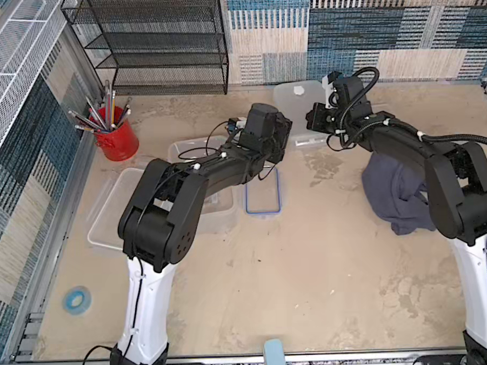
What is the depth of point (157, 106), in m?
1.195
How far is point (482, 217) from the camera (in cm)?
60.9
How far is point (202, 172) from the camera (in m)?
0.616
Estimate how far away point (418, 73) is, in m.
1.250
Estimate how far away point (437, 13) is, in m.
1.088
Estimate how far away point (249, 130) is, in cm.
81.5
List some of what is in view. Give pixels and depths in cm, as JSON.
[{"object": "black mesh shelf rack", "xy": [153, 28], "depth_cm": 110.4}, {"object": "red pen cup", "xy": [118, 138], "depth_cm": 101.2}]
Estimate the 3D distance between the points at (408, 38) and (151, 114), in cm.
76.1
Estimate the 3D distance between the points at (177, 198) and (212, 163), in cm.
11.5
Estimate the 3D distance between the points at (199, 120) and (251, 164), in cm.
44.6
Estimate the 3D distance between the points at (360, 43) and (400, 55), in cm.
13.7
